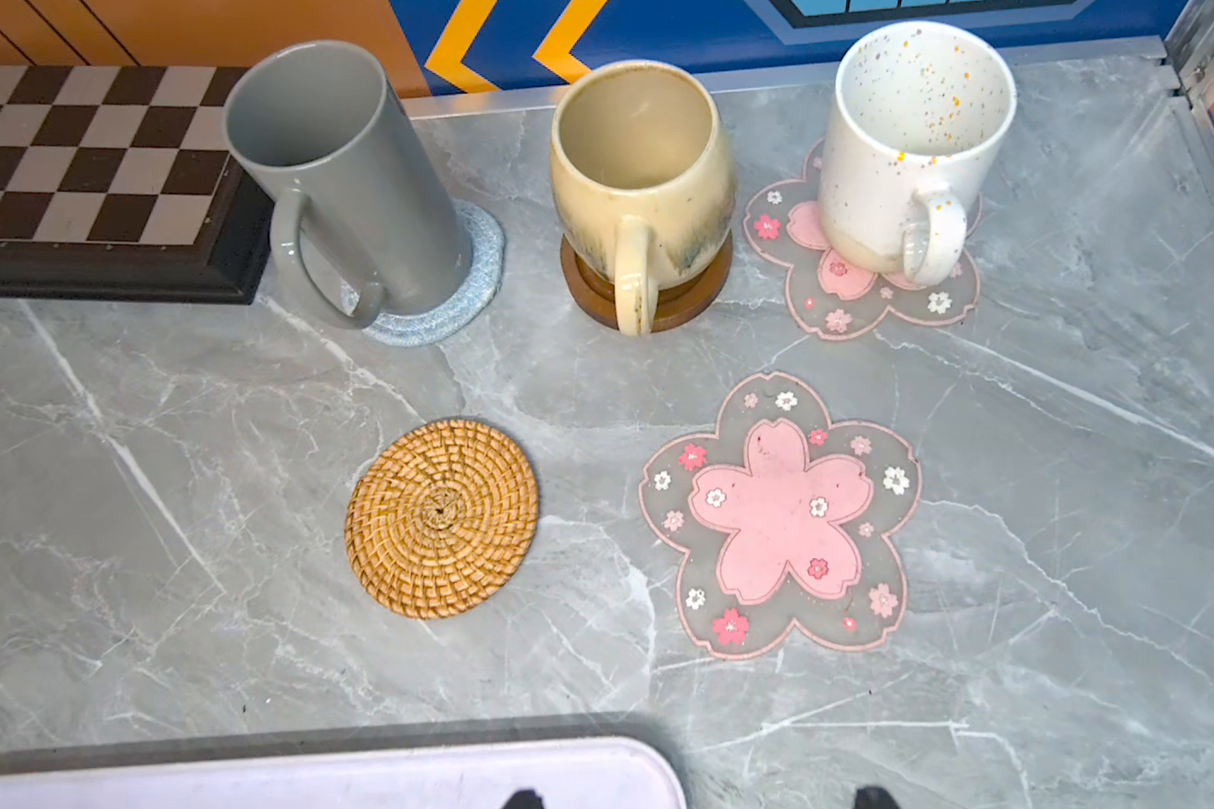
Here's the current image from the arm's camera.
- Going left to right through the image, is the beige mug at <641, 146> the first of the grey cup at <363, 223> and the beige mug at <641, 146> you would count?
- No.
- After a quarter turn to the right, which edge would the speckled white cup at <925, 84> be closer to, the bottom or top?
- Bottom.
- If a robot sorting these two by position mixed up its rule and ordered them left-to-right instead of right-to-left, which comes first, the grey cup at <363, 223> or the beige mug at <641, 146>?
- The grey cup.
